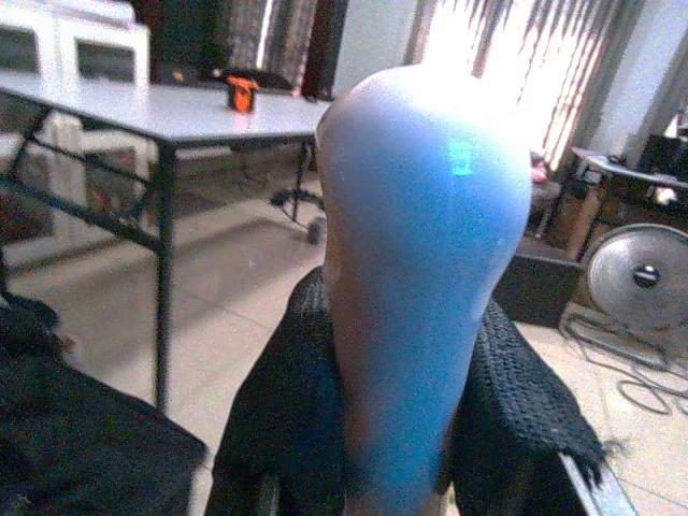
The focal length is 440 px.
Relative to the camera, the spot at (x=160, y=367) sits at a depth of thirty-six inches.
From the viewpoint of this photo, the spot at (x=397, y=483) is three inches away.
From the viewpoint of this photo, the spot at (x=96, y=385) is thirty-two inches away.
